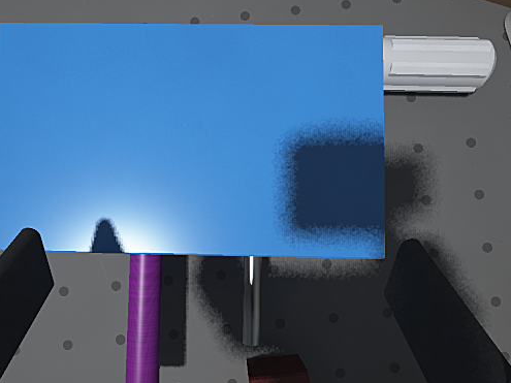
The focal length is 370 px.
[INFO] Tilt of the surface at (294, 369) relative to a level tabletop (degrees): 88°
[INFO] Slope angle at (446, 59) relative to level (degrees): 8°
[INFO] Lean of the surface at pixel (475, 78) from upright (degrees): 22°
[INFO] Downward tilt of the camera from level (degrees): 82°
